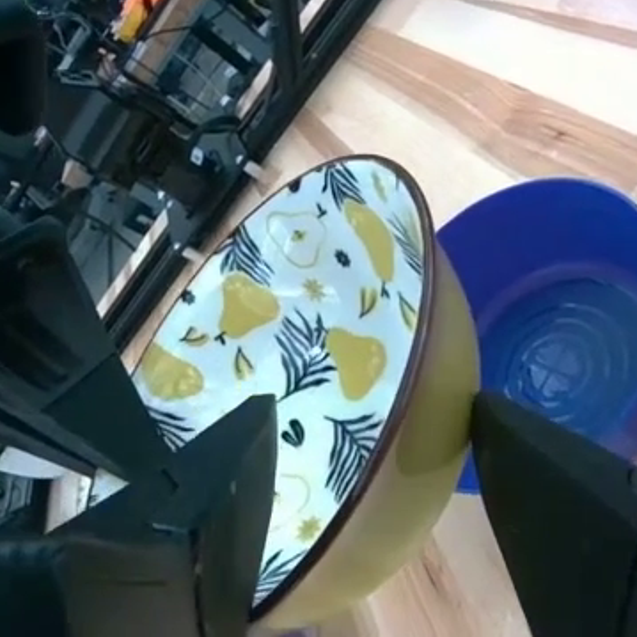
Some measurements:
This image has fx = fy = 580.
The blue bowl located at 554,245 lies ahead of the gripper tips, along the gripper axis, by 14 centimeters.
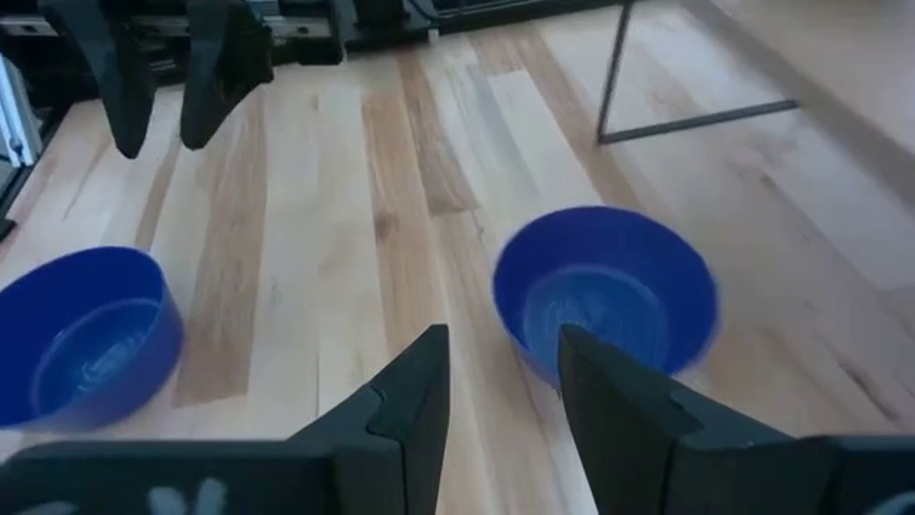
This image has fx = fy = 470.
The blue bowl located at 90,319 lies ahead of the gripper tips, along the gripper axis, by 18 centimeters.
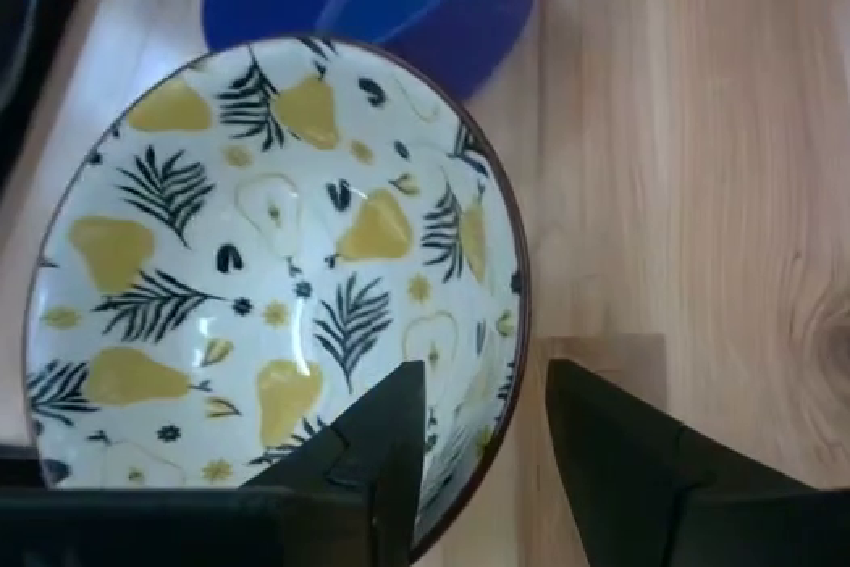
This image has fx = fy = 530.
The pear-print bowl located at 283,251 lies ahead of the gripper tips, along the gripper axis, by 5 centimeters.
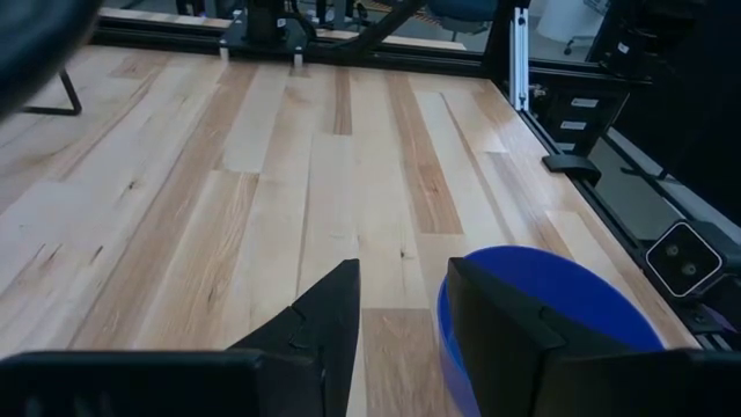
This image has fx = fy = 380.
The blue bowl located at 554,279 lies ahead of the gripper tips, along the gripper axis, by 12 centimeters.
